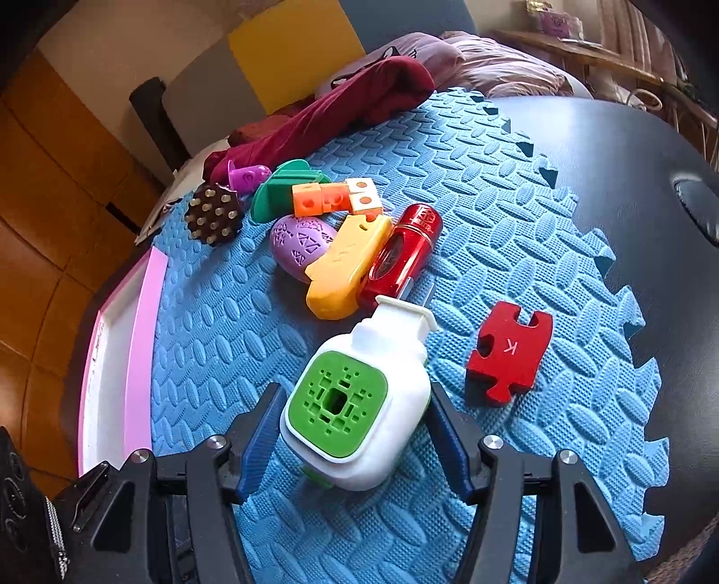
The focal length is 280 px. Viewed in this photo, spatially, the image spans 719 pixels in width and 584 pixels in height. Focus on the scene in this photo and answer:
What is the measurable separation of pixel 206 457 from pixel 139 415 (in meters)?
0.19

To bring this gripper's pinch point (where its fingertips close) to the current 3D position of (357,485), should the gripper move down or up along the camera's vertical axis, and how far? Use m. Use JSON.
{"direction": "down", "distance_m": 0.025}

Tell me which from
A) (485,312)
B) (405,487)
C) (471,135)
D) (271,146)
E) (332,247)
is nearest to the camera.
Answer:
(405,487)

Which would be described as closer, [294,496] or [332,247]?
[294,496]

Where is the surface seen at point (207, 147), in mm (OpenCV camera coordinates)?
(-454, -519, 660)

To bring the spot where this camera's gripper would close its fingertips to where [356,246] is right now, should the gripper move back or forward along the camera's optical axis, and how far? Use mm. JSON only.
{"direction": "forward", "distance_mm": 22}

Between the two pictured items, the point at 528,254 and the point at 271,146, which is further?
the point at 271,146

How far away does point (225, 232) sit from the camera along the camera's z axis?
23.9cm

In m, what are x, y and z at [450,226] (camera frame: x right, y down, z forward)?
(0.064, -0.057, 0.167)

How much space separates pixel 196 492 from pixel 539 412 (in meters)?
0.14

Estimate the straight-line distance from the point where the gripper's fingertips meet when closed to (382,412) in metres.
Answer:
0.05

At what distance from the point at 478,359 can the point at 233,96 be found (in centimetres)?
104.3

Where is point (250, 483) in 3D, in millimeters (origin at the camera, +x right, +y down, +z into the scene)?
(-30, 49, 65)

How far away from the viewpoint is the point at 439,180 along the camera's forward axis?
19.1 cm

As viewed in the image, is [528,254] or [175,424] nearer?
[528,254]

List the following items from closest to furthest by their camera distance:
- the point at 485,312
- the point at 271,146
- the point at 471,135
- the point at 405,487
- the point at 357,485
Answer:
the point at 357,485 → the point at 405,487 → the point at 485,312 → the point at 471,135 → the point at 271,146

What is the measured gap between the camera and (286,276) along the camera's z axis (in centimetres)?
20.0

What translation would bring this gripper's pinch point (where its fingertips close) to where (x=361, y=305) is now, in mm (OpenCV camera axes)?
(3, -41, 20)

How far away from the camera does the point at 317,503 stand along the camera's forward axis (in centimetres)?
11.7

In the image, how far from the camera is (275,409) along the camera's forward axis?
97 mm

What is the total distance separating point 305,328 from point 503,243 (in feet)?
0.44

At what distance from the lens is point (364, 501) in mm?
110

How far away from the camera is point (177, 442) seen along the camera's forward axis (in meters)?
0.17

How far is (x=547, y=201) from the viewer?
0.15 m

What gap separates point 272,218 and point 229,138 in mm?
489

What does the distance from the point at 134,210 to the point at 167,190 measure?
1.724ft

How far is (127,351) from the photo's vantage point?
261 mm
